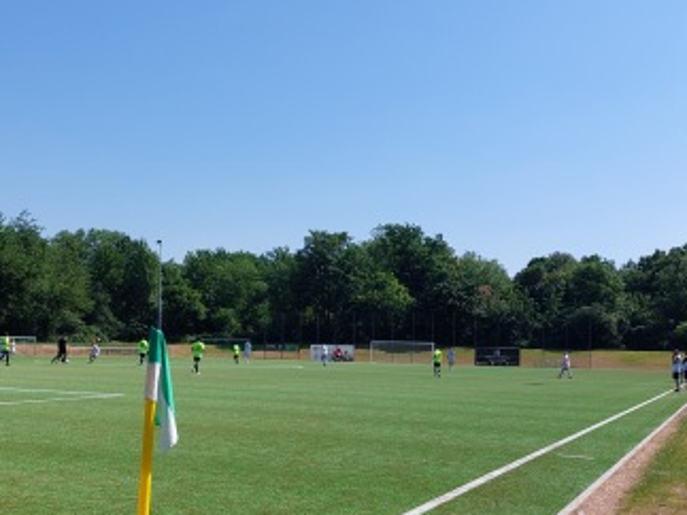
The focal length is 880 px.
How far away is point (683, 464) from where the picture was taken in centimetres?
1400

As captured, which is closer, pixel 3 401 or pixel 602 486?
pixel 602 486

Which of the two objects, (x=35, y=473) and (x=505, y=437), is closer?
(x=35, y=473)

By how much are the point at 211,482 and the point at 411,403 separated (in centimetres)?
1553

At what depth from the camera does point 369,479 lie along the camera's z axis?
11.2m

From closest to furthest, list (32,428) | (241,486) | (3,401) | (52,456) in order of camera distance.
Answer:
(241,486)
(52,456)
(32,428)
(3,401)

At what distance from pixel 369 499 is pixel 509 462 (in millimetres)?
4189

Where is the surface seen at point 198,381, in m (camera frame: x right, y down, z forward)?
(-5.78, 4.99, 34.56)

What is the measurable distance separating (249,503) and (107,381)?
24.9m

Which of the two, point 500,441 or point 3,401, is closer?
point 500,441

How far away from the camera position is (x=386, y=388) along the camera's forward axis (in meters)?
34.0

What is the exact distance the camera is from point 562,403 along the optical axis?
92.8 feet

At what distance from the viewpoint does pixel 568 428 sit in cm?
1937

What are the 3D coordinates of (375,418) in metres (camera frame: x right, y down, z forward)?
(0.72, 3.72, 20.16)

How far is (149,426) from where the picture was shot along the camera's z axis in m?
4.82

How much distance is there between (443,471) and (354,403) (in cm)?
1260

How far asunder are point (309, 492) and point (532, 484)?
3143 millimetres

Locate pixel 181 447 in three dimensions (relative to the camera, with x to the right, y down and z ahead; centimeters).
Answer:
(-252, 297, 1339)

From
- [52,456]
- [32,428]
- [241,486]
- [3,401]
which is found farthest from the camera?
[3,401]

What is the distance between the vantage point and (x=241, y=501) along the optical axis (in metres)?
9.29

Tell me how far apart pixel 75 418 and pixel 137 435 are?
338 cm

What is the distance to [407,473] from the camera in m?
11.8

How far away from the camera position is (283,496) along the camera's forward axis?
9660mm
